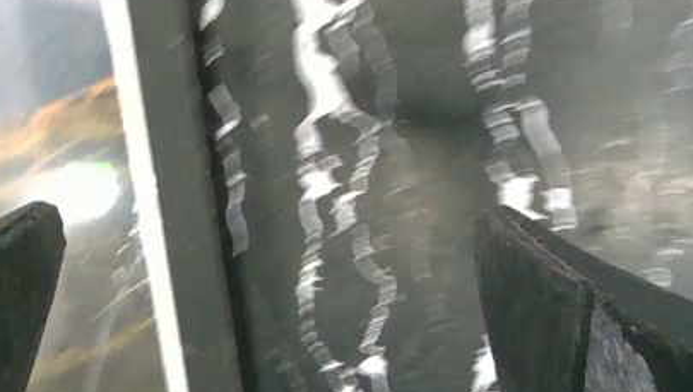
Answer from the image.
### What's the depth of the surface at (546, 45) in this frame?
224 mm.

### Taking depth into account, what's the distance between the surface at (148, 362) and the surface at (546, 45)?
186 mm.

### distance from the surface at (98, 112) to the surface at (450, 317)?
141 mm.

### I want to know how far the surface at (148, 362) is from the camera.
287 mm.

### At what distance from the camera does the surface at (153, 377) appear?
288 mm.

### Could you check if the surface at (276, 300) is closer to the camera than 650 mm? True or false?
True.

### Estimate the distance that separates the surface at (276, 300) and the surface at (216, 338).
28 mm.

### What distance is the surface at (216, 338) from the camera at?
275 mm.

